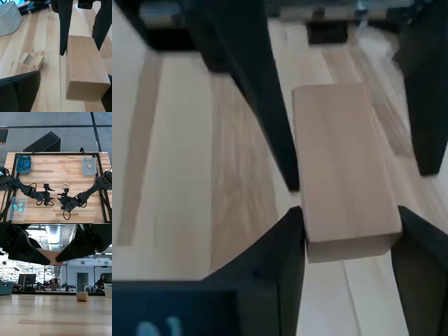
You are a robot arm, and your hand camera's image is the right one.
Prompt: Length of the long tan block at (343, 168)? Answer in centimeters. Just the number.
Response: 6.3

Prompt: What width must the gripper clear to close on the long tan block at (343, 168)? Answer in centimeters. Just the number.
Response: 2.8

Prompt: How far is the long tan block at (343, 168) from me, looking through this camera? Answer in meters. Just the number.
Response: 0.098

